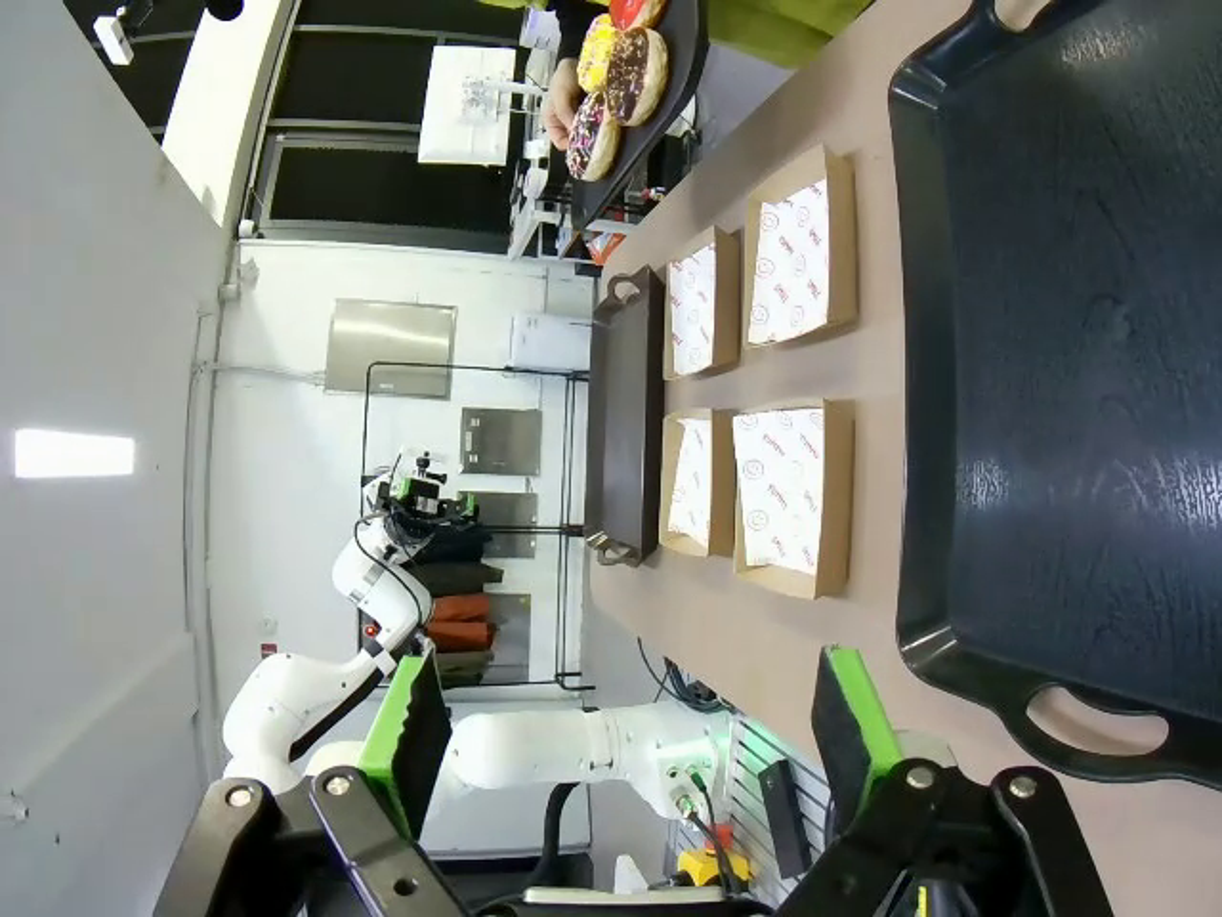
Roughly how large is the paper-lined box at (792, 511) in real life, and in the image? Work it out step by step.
Real size ≈ 14.8 cm
Edge pixels: (792, 404), (792, 595)
Size in the image = 595 − 404 = 191 px
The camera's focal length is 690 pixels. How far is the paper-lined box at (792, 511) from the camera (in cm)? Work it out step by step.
Distance from the camera = focal length × real size ÷ size in the image = 690 × 14.8 ÷ 191 = 53.5 cm
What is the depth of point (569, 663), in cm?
432.6
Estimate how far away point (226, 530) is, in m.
3.725
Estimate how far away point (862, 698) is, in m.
0.111
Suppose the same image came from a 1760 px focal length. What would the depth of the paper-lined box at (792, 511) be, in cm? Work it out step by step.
Distance from the camera = focal length × real size ÷ size in the image = 1760 × 14.8 ÷ 191 = 136.4 cm
